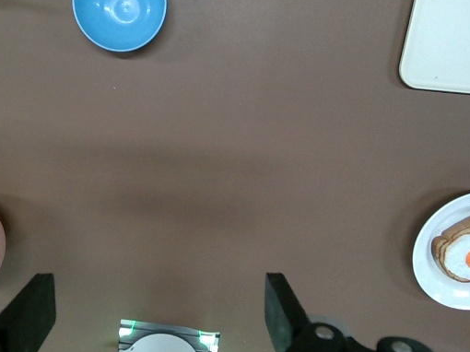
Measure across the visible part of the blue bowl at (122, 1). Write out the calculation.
Actual size: about 13.4 cm
Opposite edges: (72, 1), (166, 1)
Apparent size = 166 - 72 = 94 px
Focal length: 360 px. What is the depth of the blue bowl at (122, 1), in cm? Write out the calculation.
Distance = focal length * actual size / apparent size = 360 * 13.4 / 94 = 51.3 cm
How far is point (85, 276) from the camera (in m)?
0.66
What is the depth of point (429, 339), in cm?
67.9
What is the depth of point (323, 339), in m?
0.10
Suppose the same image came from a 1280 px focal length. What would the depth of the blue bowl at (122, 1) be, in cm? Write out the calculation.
Distance = focal length * actual size / apparent size = 1280 * 13.4 / 94 = 182.5 cm
